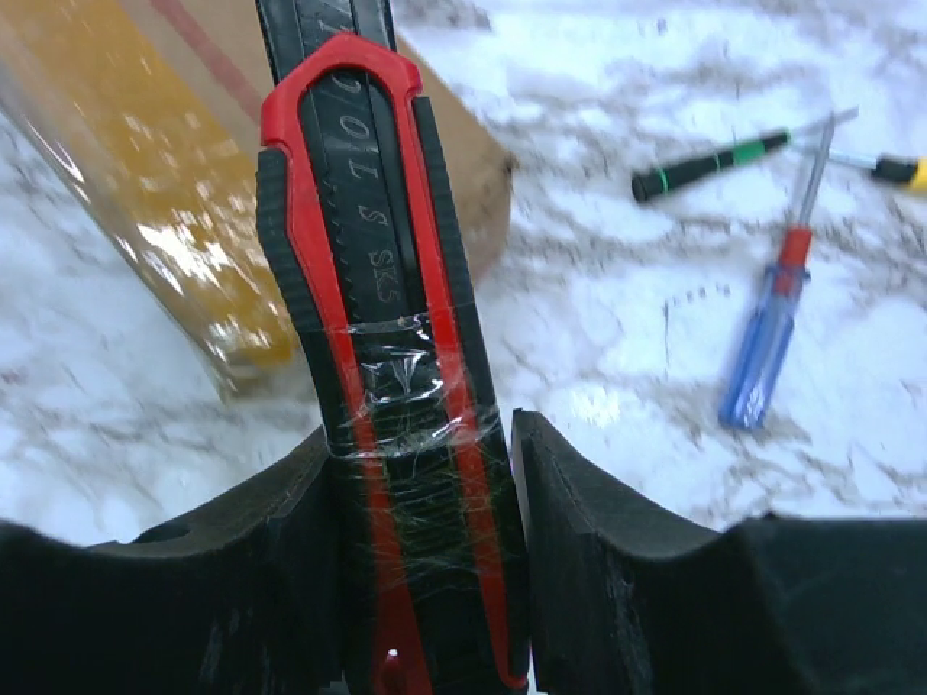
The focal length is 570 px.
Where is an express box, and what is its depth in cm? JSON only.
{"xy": [160, 217], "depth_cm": 18.8}
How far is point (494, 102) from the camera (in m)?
0.34
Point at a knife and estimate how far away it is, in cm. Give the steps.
Pixel: (380, 348)
Endpoints: (308, 363), (480, 329)
Apparent size = √((480 − 308)² + (363 − 329)²) = 175 px
Real size ≈ 3.0 cm
Depth = focal length × real size ÷ apparent size = 570 × 3.0 ÷ 175 = 9.8 cm
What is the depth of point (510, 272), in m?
0.33
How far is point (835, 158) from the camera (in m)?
0.34
